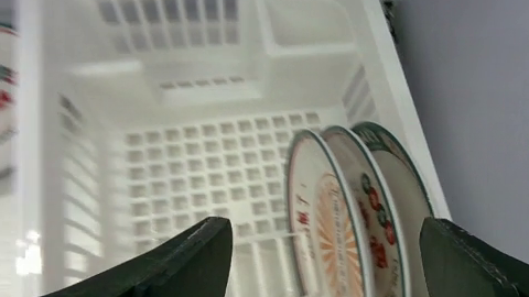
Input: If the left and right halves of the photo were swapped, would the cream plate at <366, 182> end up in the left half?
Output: Yes
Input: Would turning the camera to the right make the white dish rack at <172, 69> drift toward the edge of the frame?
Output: Yes
